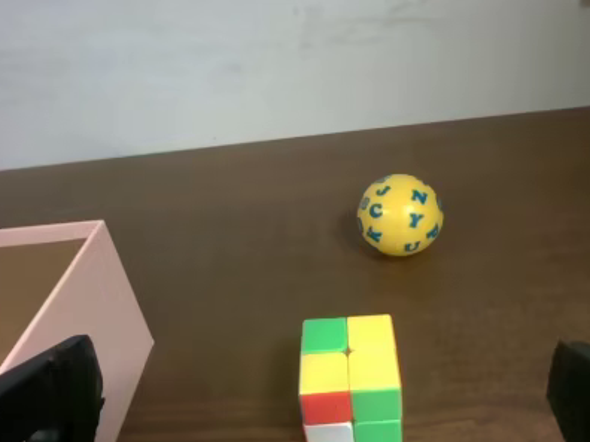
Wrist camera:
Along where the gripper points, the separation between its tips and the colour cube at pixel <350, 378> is 4.0 inches.
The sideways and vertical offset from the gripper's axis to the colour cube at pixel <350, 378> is 0.4 inches right and 4.4 inches down.
